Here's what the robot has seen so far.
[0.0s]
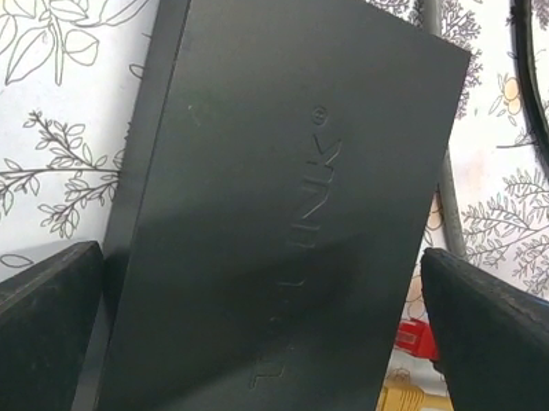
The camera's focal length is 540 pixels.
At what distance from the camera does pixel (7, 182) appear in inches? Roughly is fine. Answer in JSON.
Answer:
{"answer_in": 6}
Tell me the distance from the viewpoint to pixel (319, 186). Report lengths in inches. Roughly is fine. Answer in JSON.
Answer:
{"answer_in": 6}
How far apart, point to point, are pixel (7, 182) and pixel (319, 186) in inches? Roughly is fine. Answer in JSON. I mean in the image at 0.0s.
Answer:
{"answer_in": 3}
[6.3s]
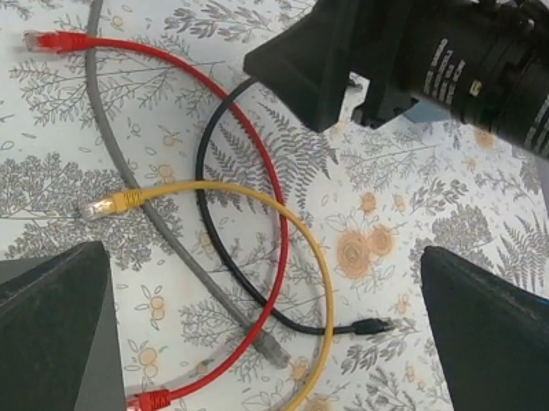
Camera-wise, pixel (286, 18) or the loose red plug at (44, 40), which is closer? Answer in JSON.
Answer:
{"answer": "loose red plug at (44, 40)"}
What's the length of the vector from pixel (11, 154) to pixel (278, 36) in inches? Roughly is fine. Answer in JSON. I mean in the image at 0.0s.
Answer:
{"answer_in": 3}
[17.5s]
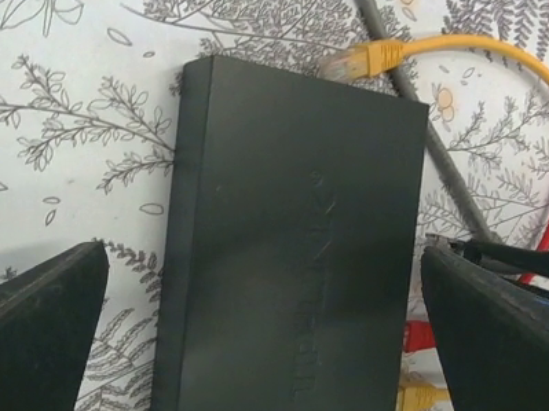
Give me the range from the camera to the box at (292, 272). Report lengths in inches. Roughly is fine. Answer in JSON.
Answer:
{"answer_in": 8}
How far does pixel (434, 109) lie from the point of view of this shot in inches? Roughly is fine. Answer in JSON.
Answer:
{"answer_in": 10}
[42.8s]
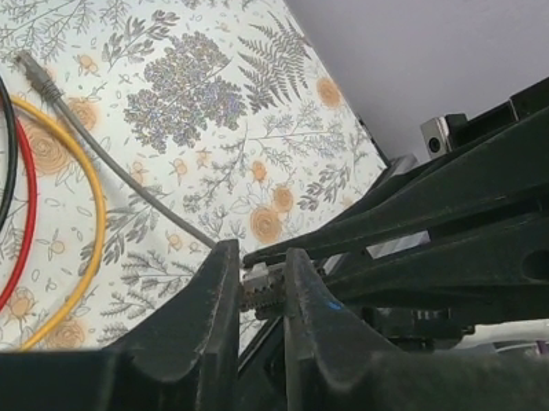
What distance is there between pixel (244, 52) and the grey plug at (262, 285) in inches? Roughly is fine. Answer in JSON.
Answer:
{"answer_in": 18}
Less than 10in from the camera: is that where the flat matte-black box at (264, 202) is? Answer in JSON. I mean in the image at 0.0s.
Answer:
{"answer": true}
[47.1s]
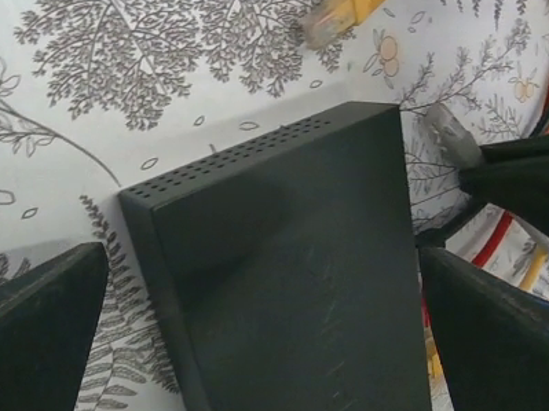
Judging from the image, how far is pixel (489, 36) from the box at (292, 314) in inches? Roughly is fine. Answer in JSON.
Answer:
{"answer_in": 7}
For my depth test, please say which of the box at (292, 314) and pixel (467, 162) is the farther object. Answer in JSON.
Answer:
{"answer": "pixel (467, 162)"}
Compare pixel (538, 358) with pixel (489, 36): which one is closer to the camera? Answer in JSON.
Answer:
{"answer": "pixel (538, 358)"}
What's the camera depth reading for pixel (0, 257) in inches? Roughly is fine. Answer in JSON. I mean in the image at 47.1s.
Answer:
{"answer_in": 6}
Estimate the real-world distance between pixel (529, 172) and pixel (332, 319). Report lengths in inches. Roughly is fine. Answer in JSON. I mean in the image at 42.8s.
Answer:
{"answer_in": 3}
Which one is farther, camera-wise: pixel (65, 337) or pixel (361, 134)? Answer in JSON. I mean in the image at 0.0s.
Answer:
{"answer": "pixel (361, 134)"}
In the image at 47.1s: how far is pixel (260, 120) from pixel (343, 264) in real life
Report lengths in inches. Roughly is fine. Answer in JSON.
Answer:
{"answer_in": 2}
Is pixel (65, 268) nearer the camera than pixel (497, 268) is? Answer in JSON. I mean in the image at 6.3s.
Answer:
{"answer": true}
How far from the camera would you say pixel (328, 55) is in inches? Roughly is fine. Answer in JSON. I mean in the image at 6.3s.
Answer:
{"answer_in": 11}
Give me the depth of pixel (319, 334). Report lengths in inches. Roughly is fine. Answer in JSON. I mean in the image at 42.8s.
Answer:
{"answer_in": 3}
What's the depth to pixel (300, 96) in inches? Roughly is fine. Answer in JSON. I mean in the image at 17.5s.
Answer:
{"answer_in": 7}
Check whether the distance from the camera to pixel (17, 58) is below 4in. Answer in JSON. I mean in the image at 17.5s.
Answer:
{"answer": false}
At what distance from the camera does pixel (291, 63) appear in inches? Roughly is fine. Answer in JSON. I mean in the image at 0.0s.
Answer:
{"answer_in": 6}
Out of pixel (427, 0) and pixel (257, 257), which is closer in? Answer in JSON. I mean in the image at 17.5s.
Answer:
{"answer": "pixel (257, 257)"}
